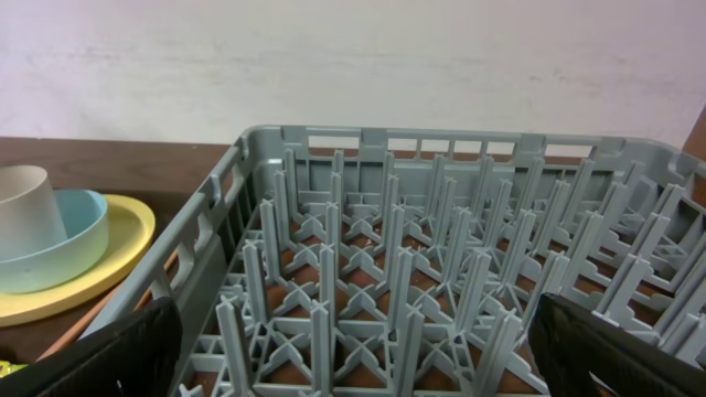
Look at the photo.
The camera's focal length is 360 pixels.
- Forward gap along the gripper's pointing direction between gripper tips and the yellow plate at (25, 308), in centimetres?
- The fingertips would draw level with the yellow plate at (25, 308) after a forward move of 15.1 cm.
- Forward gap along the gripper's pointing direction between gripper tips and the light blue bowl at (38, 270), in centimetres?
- The fingertips would draw level with the light blue bowl at (38, 270) after a forward move of 17.5 cm.
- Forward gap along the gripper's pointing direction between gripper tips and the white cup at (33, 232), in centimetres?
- The fingertips would draw level with the white cup at (33, 232) after a forward move of 18.9 cm.
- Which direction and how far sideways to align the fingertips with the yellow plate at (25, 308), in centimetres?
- The lateral offset of the yellow plate at (25, 308) from the gripper fingertips is 26.4 cm left.
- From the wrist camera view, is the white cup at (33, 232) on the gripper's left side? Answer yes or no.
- yes
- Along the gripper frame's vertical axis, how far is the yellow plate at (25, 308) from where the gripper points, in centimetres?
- The gripper's vertical error to the yellow plate at (25, 308), expressed in its own frame, is 13.1 cm down.
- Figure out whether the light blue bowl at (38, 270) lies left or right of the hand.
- The light blue bowl at (38, 270) is positioned to the gripper's left.
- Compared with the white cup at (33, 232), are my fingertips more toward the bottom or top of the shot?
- The fingertips are closer to the bottom edge than the white cup at (33, 232).
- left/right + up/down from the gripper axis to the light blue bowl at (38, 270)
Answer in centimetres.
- The in-plane displacement from the gripper axis to the light blue bowl at (38, 270) amounts to 26.7 cm left and 11.1 cm down.
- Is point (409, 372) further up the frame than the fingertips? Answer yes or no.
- No.
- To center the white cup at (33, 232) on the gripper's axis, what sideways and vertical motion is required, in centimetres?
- The in-plane displacement from the gripper axis to the white cup at (33, 232) amounts to 27.1 cm left and 8.2 cm down.
